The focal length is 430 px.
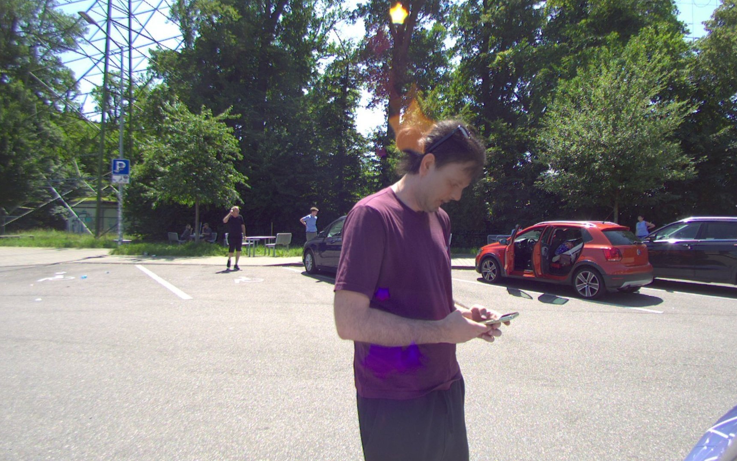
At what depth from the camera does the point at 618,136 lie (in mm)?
17187

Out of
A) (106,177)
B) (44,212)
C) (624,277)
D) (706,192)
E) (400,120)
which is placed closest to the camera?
(400,120)

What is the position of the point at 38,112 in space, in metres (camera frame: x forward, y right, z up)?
(39.84, -30.35, 10.46)

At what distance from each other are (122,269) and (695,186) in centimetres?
2415

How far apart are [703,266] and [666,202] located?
1284 cm

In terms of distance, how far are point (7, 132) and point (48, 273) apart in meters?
21.6

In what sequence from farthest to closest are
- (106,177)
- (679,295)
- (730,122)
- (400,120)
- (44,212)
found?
(44,212) → (730,122) → (106,177) → (679,295) → (400,120)

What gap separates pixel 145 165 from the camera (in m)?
30.0

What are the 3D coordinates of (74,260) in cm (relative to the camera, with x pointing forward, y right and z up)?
(1460, -983, -96)

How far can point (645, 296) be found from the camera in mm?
8385

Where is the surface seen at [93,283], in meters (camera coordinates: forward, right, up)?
(9.80, -6.16, -1.14)

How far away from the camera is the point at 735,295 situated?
8.35 meters

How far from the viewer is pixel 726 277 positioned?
8.68 m

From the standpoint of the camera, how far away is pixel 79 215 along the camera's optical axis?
38.6 m

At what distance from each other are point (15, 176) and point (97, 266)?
21.4 meters

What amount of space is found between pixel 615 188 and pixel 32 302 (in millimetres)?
19373

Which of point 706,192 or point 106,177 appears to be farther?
point 706,192

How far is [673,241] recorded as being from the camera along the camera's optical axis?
9433 millimetres

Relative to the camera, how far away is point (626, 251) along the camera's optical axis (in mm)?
7908

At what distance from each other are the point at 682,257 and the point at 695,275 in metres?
0.42

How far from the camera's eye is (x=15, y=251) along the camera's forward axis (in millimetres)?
17906

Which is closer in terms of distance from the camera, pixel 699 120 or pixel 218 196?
pixel 218 196
